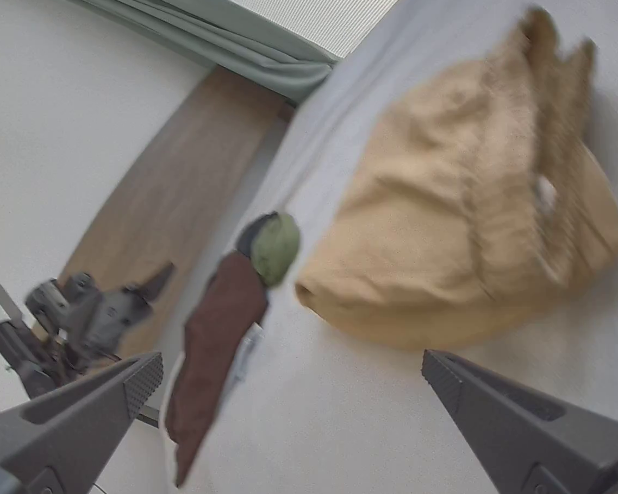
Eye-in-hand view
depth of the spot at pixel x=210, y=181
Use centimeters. About 103.6 centimeters from the camera.
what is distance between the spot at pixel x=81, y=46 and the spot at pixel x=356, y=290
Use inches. I get 64.7 inches.
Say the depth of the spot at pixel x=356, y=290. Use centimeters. Roughly 19.0 centimeters from the viewpoint.
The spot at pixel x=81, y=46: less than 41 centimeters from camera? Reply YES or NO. NO.
